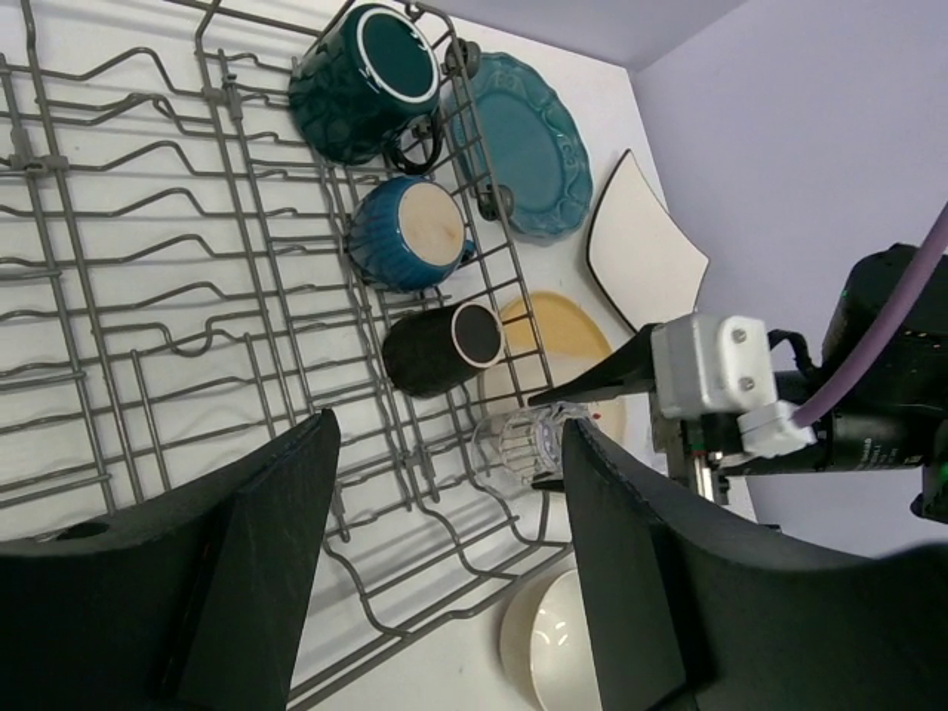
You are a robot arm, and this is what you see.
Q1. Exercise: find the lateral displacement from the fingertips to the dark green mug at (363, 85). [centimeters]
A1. Left: 7.2 centimeters.

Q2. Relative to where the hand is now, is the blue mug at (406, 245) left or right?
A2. Left.

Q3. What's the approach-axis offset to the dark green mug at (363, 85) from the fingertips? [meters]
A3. Approx. 0.311 meters.

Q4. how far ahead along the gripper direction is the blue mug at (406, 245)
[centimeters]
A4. Approx. 23.9 centimeters.

